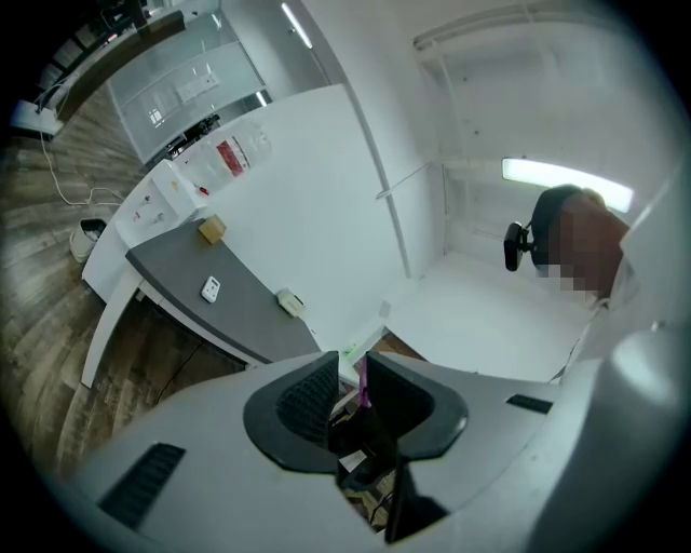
Quick one: depth of the remote at column 213, row 288? Answer: ~0.45 m
Pick the nearer of the surface at column 451, row 285 and the surface at column 340, row 230. Answer: The surface at column 340, row 230
Distance from camera to the surface at column 424, row 308 minus distance to the surface at column 312, row 156: what is it? Answer: ~1.04 m
What's the camera depth reading for the surface at column 471, row 171? Answer: ~1.53 m
At what distance from the camera does the surface at column 415, row 265 appear? Answer: ~2.14 m
Not the pixel distance, the real one: how far is the surface at column 312, row 156 from the remote at column 213, row 288? Answer: ~1.07 m
